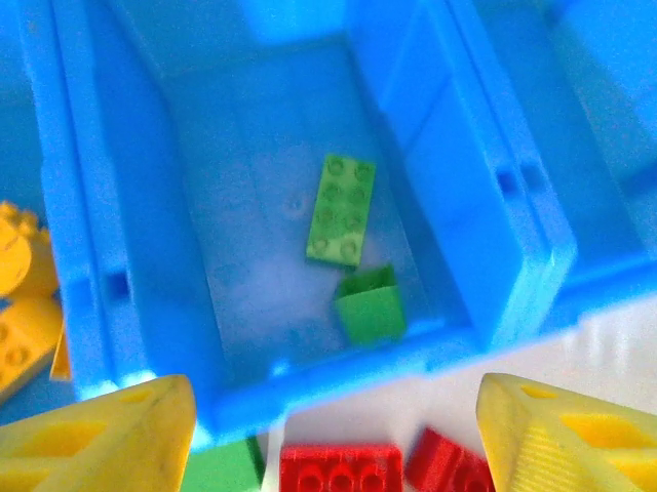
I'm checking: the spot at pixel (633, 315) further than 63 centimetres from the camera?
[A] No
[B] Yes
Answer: A
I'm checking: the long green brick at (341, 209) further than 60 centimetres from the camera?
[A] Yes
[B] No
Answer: B
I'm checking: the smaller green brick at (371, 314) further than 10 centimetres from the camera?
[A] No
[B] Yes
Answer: B
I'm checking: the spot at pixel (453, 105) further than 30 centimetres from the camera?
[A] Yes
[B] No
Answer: B
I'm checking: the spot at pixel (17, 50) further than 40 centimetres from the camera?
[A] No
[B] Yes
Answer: A
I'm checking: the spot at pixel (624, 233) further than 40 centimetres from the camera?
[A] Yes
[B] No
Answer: B
